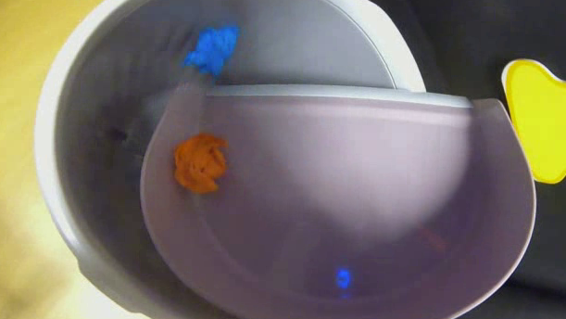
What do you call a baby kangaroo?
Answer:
A baby kangaroo is called a joey.
Tell me how far into the scene the orange paper ball at column 201, row 162 sits, measured from the camera. Use centimetres. Digits only.
Answer:
17.1
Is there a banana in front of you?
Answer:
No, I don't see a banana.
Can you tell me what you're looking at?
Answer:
I see a grey rounded container and a pale lilac one overlapping it, with a crumpled orange thing and a crumpled blue thing in them, and something bright yellow off to the right.
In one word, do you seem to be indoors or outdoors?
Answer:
Indoors
